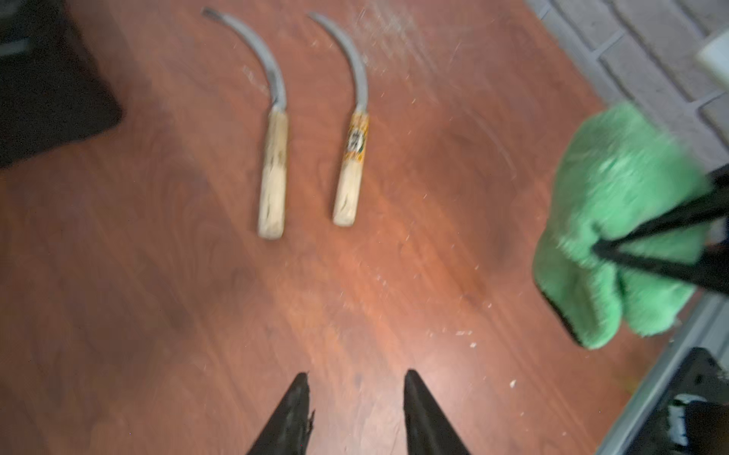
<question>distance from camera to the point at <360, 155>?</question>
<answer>28.5 cm</answer>
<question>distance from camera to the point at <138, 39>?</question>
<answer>28.8 cm</answer>
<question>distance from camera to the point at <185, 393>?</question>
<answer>21.6 cm</answer>
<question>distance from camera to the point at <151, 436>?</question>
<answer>20.5 cm</answer>
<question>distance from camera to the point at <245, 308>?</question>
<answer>24.2 cm</answer>
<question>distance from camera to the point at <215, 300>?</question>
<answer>23.9 cm</answer>
